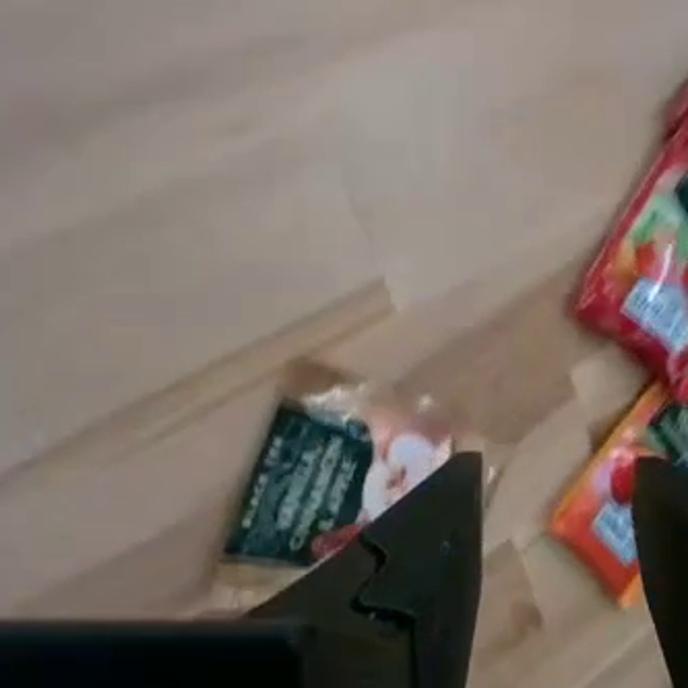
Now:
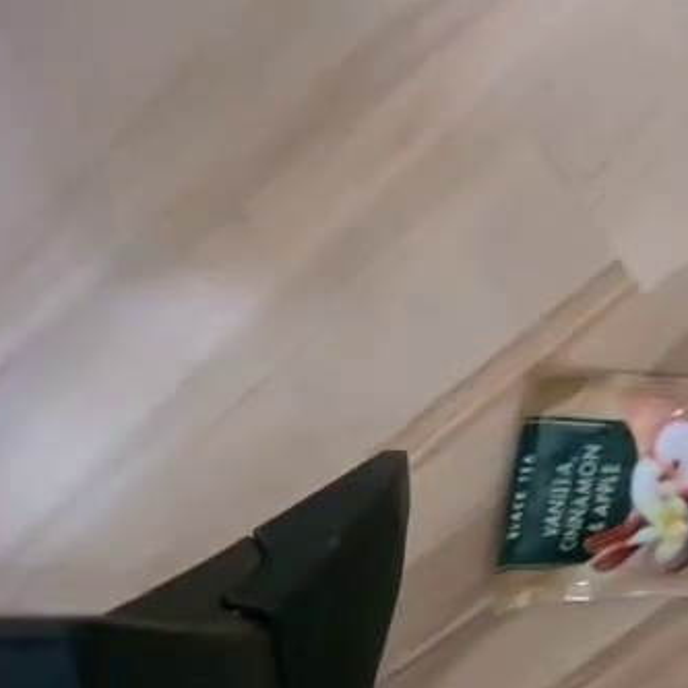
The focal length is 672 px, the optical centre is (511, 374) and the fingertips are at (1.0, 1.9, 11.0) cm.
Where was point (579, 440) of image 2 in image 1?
[326, 432]
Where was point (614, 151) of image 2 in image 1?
[395, 191]
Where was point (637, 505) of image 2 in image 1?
[366, 506]
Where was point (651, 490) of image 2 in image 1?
[380, 494]
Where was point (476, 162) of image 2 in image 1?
[290, 166]
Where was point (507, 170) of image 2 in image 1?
[313, 181]
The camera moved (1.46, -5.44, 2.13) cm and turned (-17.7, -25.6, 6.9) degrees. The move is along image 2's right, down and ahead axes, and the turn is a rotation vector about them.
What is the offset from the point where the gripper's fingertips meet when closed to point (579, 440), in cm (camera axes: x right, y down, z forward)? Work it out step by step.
Same point in image 1: (326, 432)
Lens distortion: small
Corrected for the turn = (326, 432) rotated by (17.7, 25.6, -6.9) degrees = (629, 223)
Disparity in y = 223 − 440 = -217 px
Pixels from centre = 223 − 374 = -151 px
Depth = (focal length × move down − pixels from centre × move ahead) ÷ disparity = (672 × (-5.44) − (-151) × 2.13) ÷ (-217) = (-3655.68 − (-321.63)) ÷ (-217) = -3334.05 ÷ (-217) = 15.4 cm
Right of the camera = (x − centre x) × depth ÷ focal length = (579 − 511) × 15.4 ÷ 672 = 1.6 cm
Down from the camera = (y − centre y) × depth ÷ focal length = (440 − 374) × 15.4 ÷ 672 = 1.5 cm
Offset = (right, down, depth) − fingertips = (1.6, 1.5, 15.4) − (1.0, 1.9, 11.0) = (0.6, -0.4, 4.4) cm
Between the fingers? no
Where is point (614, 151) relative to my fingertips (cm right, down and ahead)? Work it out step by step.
Same point in image 1: (395, 191)
Lens distortion: small
Corrected for the turn = (395, 191) rotated by (17.7, 25.6, -6.9) degrees = (669, -71)
Disparity in y = -71 − 151 = -222 px
Pixels from centre = -71 − 374 = -445 px
Depth = (focal length × move down − pixels from centre × move ahead) ÷ disparity = (672 × (-5.44) − (-445) × 2.13) ÷ (-222) = (-3655.68 − (-947.85)) ÷ (-222) = -2707.83 ÷ (-222) = 12.2 cm
Right of the camera = (x − centre x) × depth ÷ focal length = (614 − 511) × 12.2 ÷ 672 = 1.9 cm
Down from the camera = (y − centre y) × depth ÷ focal length = (151 − 374) × 12.2 ÷ 672 = -4.0 cm
Offset = (right, down, depth) − fingertips = (1.9, -4.0, 12.2) − (1.0, 1.9, 11.0) = (0.9, -5.9, 1.2) cm
Between the fingers? no
